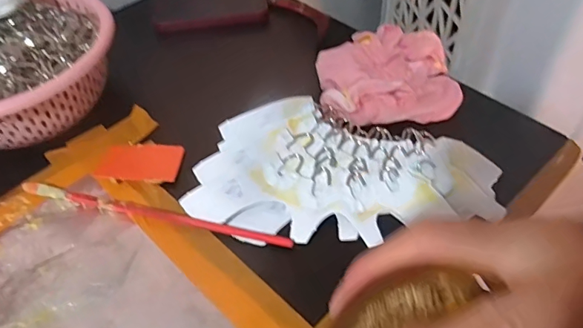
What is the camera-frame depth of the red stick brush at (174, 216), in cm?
40.8
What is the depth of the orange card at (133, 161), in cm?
45.5
